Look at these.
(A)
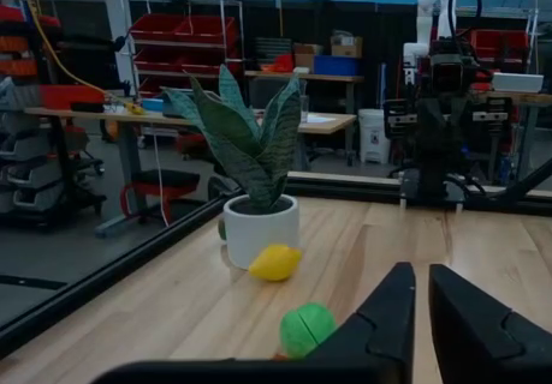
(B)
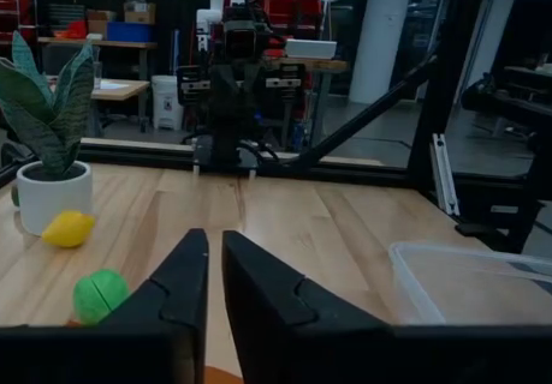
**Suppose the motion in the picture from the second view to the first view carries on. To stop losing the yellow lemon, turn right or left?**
right

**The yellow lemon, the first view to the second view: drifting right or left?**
left

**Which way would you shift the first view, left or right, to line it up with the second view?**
left

